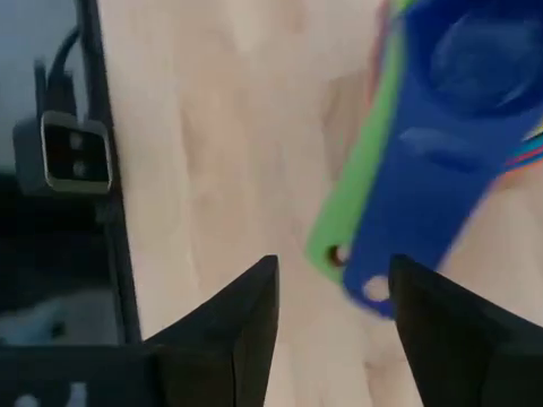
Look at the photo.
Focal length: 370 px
viewer distance to the surface at x=536, y=181:
6.5 in
the surface at x=169, y=209 depth:
9.8 in
the surface at x=215, y=189 distance from lens:
9.3 in
sensor-to-surface at x=115, y=45 distance:
10.7 in
